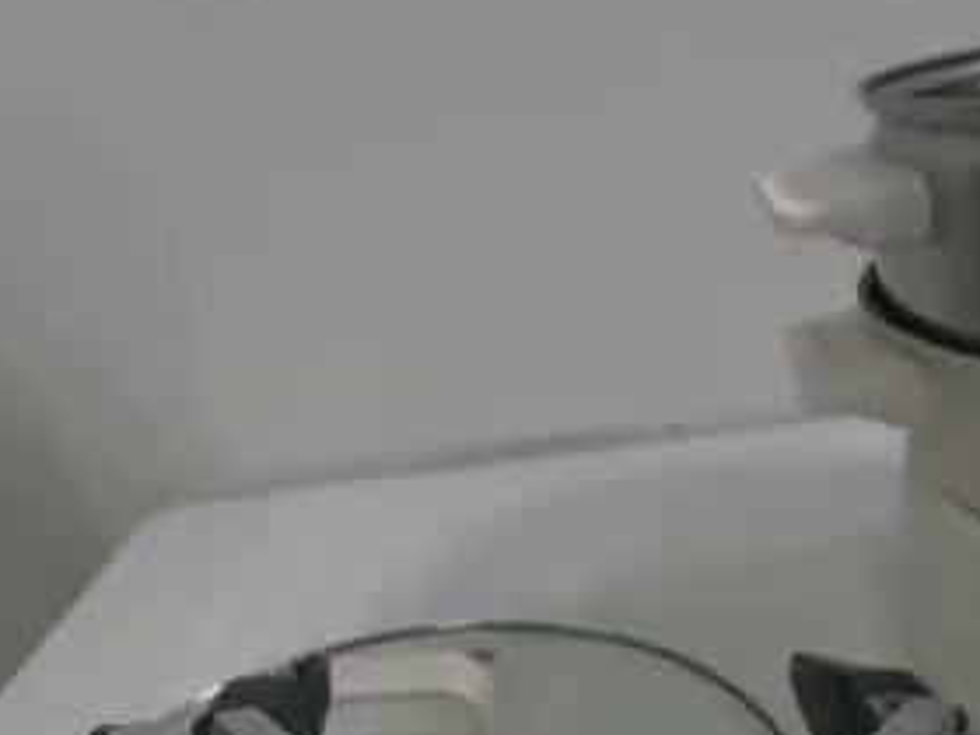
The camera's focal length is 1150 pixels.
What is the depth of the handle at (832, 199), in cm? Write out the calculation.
Actual size: about 5.2 cm
Endpoints: (761, 199), (929, 199)
Size in pixels = 929 - 761 = 168 px
Distance from the camera = focal length * actual size / size in pixels = 1150 * 5.2 / 168 = 35.6 cm
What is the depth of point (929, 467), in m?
0.376
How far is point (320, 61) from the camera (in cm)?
67.0
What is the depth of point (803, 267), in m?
0.686
